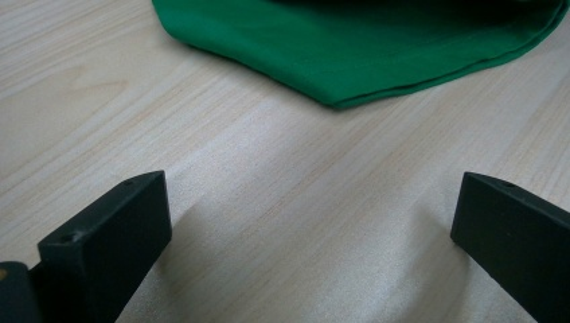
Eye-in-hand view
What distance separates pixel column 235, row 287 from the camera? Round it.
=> 9 centimetres.
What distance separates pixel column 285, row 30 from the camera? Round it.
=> 14 centimetres.
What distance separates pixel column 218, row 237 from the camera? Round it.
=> 10 centimetres.
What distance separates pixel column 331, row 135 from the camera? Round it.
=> 11 centimetres.
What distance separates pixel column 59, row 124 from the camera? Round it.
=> 11 centimetres.
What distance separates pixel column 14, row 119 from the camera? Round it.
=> 12 centimetres.
